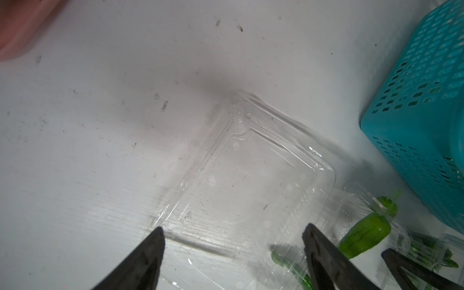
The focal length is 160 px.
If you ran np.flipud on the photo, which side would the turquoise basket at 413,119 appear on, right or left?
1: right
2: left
1: right
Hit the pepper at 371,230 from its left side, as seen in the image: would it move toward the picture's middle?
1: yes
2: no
2: no
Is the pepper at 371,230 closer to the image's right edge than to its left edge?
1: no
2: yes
2: yes
